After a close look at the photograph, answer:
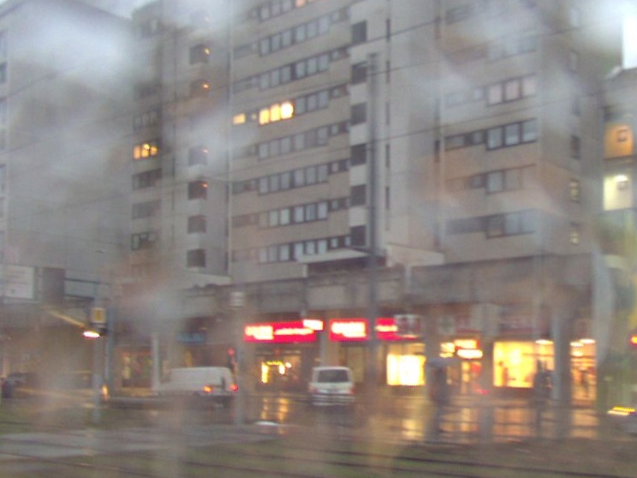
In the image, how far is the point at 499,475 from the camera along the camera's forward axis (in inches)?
515

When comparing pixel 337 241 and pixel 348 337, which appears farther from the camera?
pixel 337 241

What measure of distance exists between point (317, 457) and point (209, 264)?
185 ft

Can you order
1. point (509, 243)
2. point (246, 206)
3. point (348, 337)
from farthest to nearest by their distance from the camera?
1. point (246, 206)
2. point (509, 243)
3. point (348, 337)

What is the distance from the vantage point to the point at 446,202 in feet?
187

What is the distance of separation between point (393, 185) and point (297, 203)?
38.5 feet

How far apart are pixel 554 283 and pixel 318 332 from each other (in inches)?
602

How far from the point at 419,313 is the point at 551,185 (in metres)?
16.0

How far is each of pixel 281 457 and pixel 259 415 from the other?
9.31 meters

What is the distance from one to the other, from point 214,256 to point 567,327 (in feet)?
130

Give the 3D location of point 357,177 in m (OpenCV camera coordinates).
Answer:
(2.70, -4.03, 59.42)

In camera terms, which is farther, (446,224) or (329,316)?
(446,224)

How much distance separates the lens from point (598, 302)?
35.4 meters

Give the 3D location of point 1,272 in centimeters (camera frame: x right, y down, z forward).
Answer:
(-1713, 184, 4734)

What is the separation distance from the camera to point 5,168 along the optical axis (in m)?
46.5

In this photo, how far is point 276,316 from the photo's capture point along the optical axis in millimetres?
48375

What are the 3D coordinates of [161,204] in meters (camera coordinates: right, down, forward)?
(-13.40, -2.79, 75.04)

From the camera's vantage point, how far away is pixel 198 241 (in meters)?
71.2

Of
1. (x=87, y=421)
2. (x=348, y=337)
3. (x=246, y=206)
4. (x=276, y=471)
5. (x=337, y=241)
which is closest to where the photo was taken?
(x=276, y=471)

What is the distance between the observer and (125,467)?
1385cm

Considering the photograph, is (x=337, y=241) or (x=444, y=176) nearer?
(x=444, y=176)

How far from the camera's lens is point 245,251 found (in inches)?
2779

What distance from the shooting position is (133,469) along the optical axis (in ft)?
44.9
